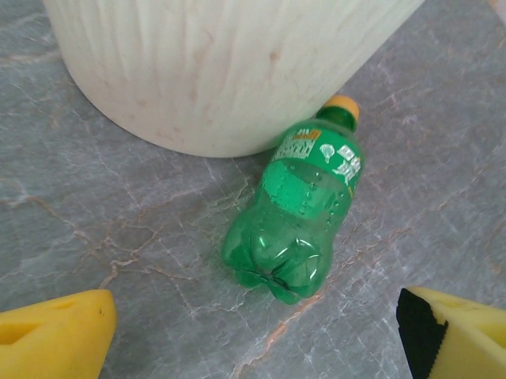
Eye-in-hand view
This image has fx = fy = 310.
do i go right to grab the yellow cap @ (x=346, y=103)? Yes
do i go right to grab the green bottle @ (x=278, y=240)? Yes
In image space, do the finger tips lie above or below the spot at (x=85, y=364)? Above
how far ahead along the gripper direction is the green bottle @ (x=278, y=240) 2.3 inches
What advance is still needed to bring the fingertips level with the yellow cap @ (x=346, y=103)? 6.9 inches
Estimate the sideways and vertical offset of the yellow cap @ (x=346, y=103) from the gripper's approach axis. Right by 2.8 inches; up by 1.1 inches
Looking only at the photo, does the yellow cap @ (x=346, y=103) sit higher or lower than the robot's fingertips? Higher
